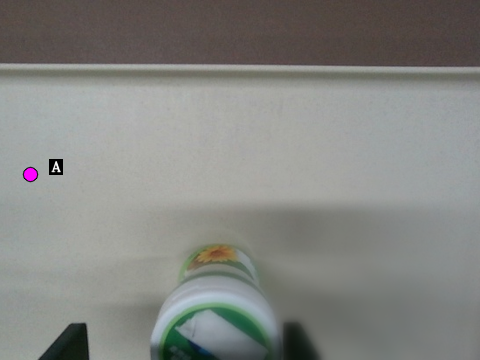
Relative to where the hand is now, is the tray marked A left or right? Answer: Left.
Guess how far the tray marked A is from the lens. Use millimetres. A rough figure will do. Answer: 216 millimetres.
